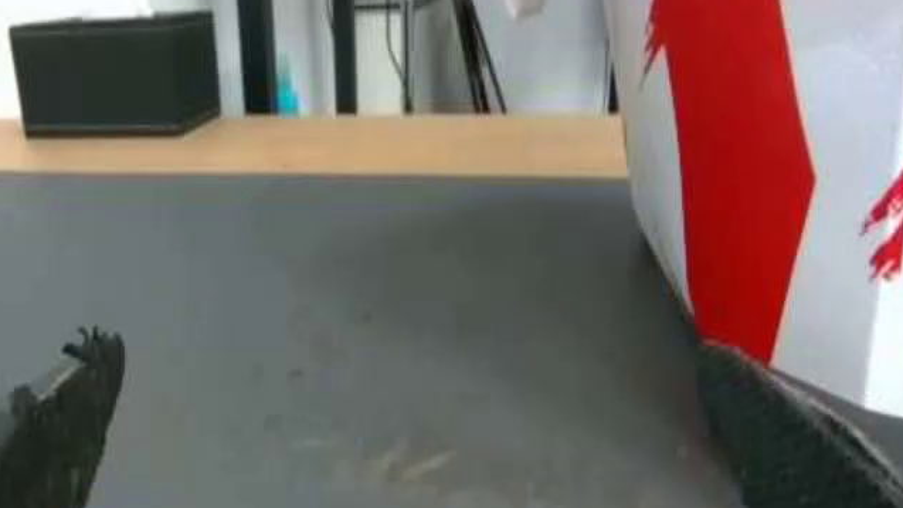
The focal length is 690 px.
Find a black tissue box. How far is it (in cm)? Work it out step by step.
Position in the image: (135, 75)
Opposite edges: (17, 84), (215, 70)
Size in the image = √((215 − 17)² + (84 − 70)²) = 198 px
True size ≈ 22.5 cm
Depth = focal length × true size / size in the image = 690 × 22.5 / 198 = 78.4 cm
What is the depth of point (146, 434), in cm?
29.2
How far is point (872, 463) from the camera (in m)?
0.085
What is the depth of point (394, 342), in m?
0.345
